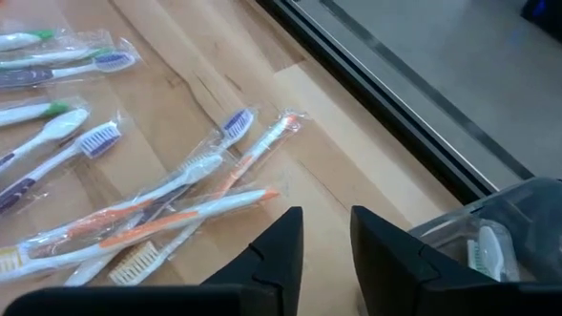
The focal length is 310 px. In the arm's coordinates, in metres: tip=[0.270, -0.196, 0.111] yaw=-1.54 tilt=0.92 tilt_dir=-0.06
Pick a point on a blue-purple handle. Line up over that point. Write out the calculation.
Blue-purple handle: pixel (15, 191)
Where the gripper would land: (299, 291)
Gap right in the picture ≈ -0.193 m
Gap up in the picture ≈ 0.056 m
Picture right, in the arm's axes = (cos(yaw), sin(yaw)) = (cos(-1.54), sin(-1.54)) = (0.031, -1.000)
Picture up, in the arm's axes = (-sin(yaw), cos(yaw)) = (1.000, 0.031)
Move = gap right * picture right + gap up * picture up = -0.193 * (0.031, -1.000) + 0.056 * (1.000, 0.031) = (0.050, 0.195) m
New position = tip + move = (0.270, -0.196) + (0.050, 0.195) = (0.320, -0.001) m
Length of the move = sqrt(0.050^2 + 0.195^2) = 0.201 m
Lined up before moving (within 0.02 m)? 0.201 >= 0.02, so no
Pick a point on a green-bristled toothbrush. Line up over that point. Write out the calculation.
Green-bristled toothbrush: pixel (31, 39)
Where the gripper would land: (299, 291)
Gap right in the picture ≈ -0.245 m
Gap up in the picture ≈ 0.204 m
Picture right, in the arm's axes = (cos(yaw), sin(yaw)) = (cos(-1.54), sin(-1.54)) = (0.031, -1.000)
Picture up, in the arm's axes = (-sin(yaw), cos(yaw)) = (1.000, 0.031)
Move = gap right * picture right + gap up * picture up = -0.245 * (0.031, -1.000) + 0.204 * (1.000, 0.031) = (0.196, 0.251) m
New position = tip + move = (0.270, -0.196) + (0.196, 0.251) = (0.466, 0.055) m
Length of the move = sqrt(0.196^2 + 0.251^2) = 0.318 m
Lined up before moving (within 0.02 m)? 0.318 >= 0.02, so no
